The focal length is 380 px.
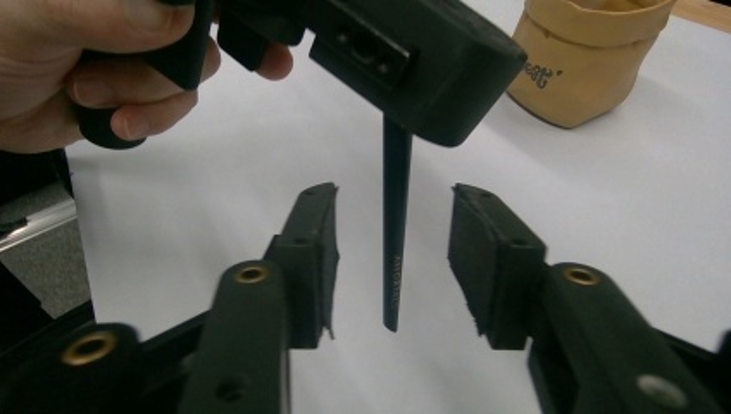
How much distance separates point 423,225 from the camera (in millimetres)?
212

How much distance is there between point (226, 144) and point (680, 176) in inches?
11.42

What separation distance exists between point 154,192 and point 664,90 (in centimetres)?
36.3

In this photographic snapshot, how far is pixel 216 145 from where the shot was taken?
0.884 feet

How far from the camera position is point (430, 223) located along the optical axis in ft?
0.70

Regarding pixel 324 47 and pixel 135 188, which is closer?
pixel 324 47

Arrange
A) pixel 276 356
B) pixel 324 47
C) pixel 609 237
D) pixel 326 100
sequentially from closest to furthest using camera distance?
pixel 276 356 → pixel 324 47 → pixel 609 237 → pixel 326 100

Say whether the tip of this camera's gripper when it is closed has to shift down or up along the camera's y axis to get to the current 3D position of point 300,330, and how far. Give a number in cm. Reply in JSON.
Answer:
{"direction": "down", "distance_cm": 1.9}

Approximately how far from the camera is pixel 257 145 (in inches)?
10.49

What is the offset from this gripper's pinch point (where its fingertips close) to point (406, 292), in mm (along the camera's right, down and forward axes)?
(12, 36, 75)

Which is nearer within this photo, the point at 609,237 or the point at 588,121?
the point at 609,237

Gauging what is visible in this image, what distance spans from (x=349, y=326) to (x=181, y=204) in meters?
0.14

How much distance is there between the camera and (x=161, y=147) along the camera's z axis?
273 mm

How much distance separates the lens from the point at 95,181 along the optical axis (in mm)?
255

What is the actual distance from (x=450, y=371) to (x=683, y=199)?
0.545 ft

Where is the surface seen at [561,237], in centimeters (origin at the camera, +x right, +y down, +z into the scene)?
(10.5, 1.6, 19.9)

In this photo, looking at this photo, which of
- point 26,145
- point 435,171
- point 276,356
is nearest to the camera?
point 276,356

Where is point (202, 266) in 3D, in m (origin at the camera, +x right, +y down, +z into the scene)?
(-0.090, 0.033, 0.207)

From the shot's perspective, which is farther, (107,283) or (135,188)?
(135,188)

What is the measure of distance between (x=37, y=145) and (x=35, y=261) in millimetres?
1162

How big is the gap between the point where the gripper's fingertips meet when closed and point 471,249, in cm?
2.7

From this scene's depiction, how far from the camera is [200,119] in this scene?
29.0 cm

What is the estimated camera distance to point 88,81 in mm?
123

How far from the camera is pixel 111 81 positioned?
12.5 centimetres

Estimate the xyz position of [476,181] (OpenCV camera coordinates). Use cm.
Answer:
(6.8, -1.5, 22.9)

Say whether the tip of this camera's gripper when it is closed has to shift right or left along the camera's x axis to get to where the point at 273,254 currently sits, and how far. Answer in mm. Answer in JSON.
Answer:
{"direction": "left", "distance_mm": 27}

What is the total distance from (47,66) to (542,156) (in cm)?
24.3
